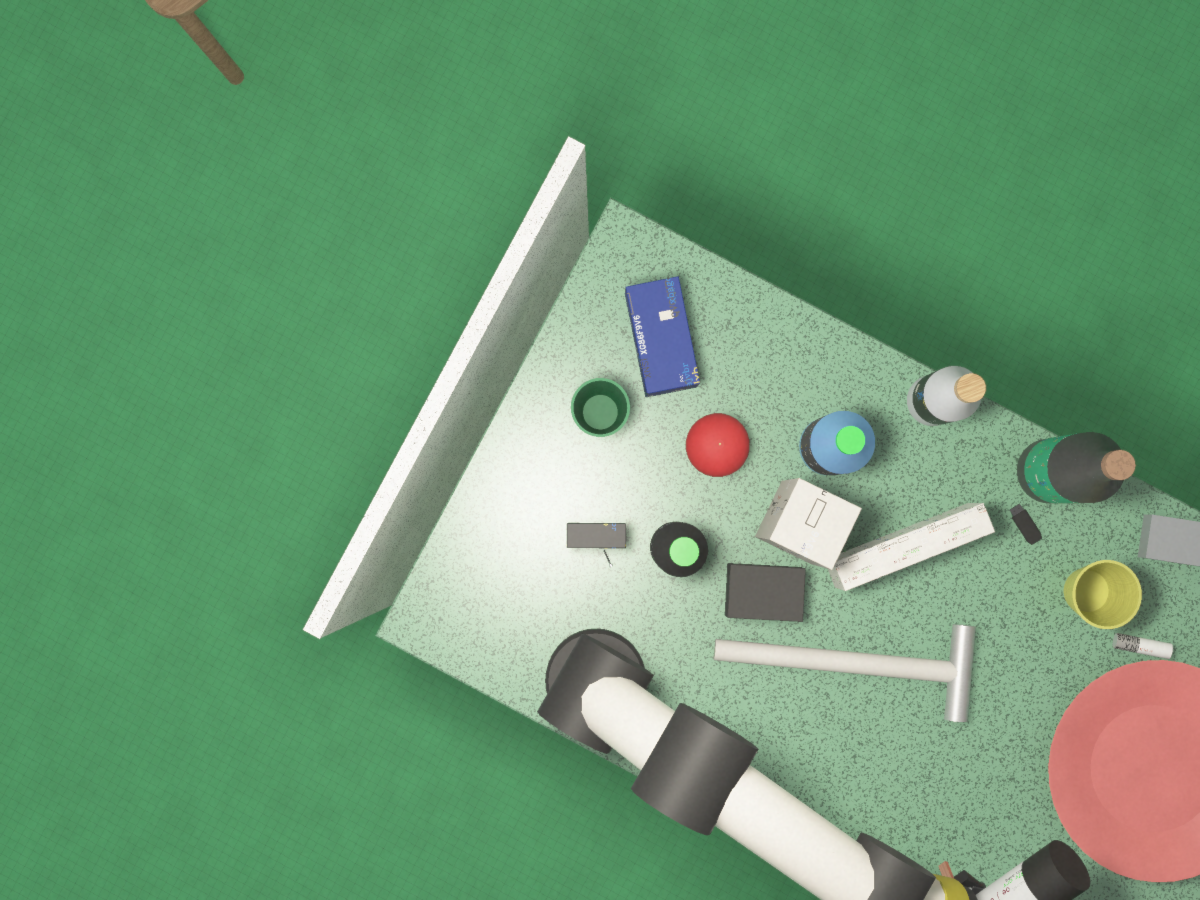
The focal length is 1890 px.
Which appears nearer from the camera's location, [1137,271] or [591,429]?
[591,429]

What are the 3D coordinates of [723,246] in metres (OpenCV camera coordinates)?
(0.206, -0.339, 3.143)

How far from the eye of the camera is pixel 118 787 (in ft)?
10.221

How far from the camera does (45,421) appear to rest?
313.4 centimetres

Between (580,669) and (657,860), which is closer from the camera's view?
(580,669)

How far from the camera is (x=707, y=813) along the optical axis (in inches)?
70.85

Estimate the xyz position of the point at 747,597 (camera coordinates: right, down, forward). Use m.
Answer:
(0.167, 0.167, 2.141)

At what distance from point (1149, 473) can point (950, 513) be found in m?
1.118

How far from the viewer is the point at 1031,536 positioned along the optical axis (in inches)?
86.13

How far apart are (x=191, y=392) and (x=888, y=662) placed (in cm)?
144.1

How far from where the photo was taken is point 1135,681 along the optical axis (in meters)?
2.175

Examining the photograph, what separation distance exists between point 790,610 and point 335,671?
1193mm

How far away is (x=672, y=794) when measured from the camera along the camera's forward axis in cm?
179.2

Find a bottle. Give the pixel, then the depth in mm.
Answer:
[945, 396], 2028 mm

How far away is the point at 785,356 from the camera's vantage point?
2.202 meters

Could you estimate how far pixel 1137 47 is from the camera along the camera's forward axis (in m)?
3.153

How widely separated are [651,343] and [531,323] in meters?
0.437
